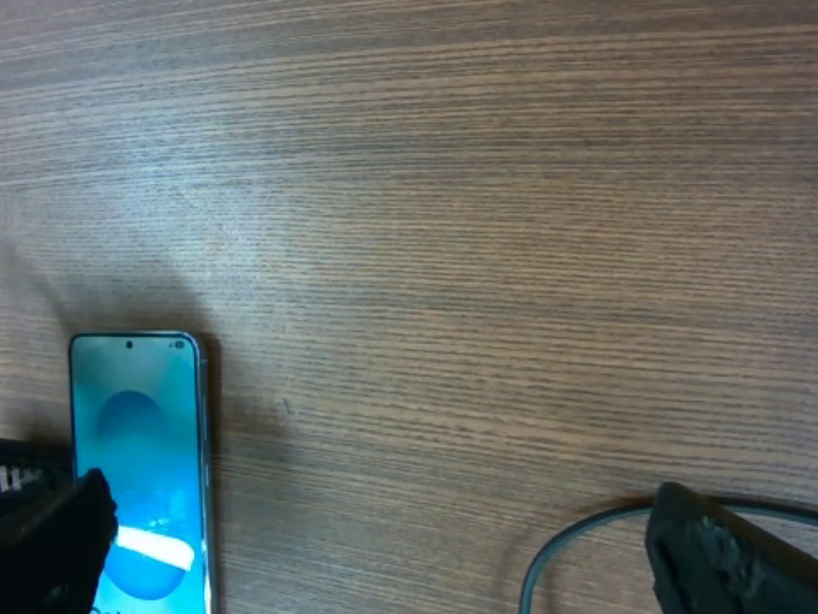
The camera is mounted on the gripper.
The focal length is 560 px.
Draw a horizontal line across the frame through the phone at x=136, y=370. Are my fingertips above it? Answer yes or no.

no

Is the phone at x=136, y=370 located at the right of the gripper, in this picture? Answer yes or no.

no

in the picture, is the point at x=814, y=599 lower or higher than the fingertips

lower

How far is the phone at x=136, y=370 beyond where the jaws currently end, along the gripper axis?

around 13.4cm

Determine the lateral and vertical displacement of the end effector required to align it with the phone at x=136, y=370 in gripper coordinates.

10.7cm left, then 5.5cm down

